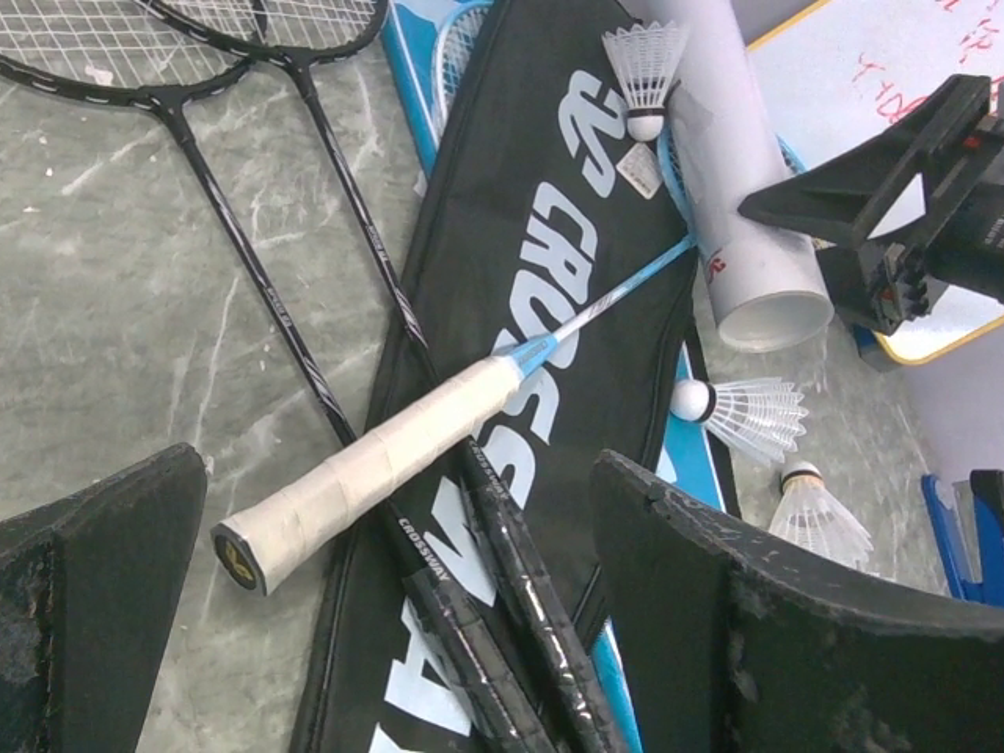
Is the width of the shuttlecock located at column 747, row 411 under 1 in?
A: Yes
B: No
B: No
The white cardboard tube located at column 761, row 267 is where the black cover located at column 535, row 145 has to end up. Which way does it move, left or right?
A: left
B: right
B: right
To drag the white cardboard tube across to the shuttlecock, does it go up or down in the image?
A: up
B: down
B: down
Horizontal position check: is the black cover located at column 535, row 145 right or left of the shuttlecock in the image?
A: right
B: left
B: left
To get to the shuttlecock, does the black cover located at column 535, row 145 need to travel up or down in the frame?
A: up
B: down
B: down
